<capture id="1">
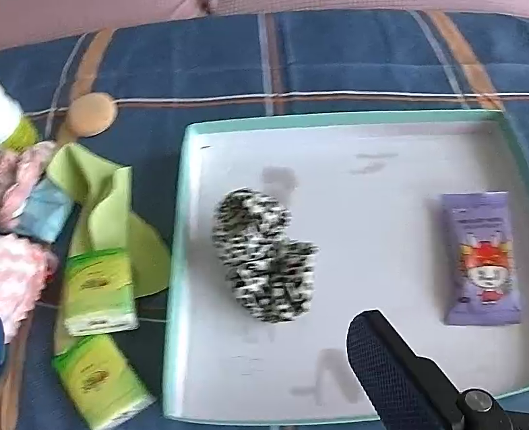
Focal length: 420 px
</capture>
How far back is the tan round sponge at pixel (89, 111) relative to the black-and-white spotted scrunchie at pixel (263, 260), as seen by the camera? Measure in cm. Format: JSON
{"estimate_cm": 9.3}

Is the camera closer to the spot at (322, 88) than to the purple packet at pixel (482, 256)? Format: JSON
{"estimate": false}

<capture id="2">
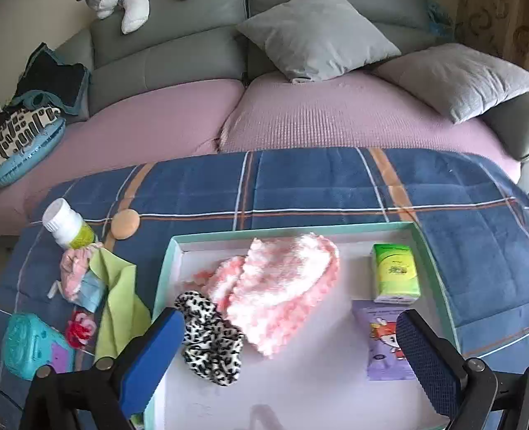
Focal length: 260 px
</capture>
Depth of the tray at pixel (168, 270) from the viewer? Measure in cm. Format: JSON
{"estimate_cm": 26.9}

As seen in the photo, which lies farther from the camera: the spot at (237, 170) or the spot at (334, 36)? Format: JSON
{"estimate": "spot at (334, 36)"}

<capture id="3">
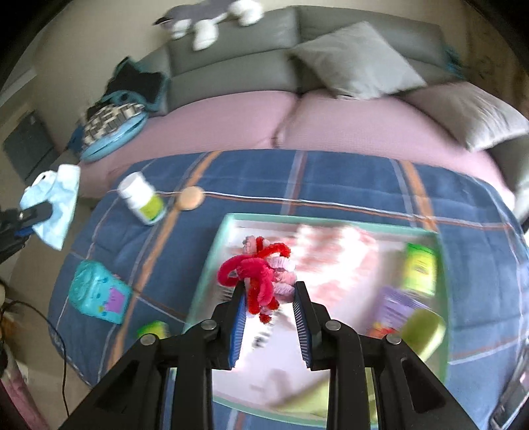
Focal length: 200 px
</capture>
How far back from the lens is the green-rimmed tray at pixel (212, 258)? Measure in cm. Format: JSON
{"estimate_cm": 24.1}

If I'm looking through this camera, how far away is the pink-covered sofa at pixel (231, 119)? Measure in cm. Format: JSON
{"estimate_cm": 58.1}

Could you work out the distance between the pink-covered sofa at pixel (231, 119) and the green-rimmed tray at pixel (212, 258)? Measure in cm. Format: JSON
{"estimate_cm": 52.7}

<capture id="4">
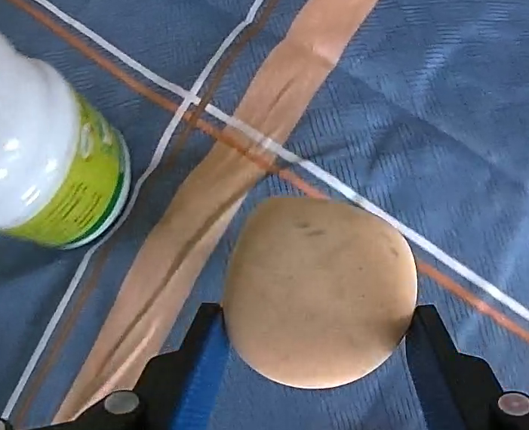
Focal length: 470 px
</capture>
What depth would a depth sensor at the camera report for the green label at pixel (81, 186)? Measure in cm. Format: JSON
{"estimate_cm": 14.3}

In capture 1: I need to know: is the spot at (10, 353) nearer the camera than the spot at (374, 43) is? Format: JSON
{"estimate": true}

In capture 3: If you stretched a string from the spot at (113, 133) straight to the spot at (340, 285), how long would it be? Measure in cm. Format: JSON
{"estimate_cm": 112.1}

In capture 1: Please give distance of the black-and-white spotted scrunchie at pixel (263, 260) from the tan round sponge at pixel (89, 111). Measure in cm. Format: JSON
{"estimate_cm": 23.4}

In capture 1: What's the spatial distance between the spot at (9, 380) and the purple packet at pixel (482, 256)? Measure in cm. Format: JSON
{"estimate_cm": 36.8}

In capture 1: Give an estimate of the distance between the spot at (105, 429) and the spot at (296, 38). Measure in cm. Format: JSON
{"estimate_cm": 41.4}

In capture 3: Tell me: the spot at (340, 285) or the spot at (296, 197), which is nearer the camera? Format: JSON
{"estimate": "spot at (340, 285)"}

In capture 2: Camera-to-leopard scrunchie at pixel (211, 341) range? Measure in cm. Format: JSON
{"estimate_cm": 21.0}

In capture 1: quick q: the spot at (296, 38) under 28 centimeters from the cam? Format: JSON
{"estimate": false}

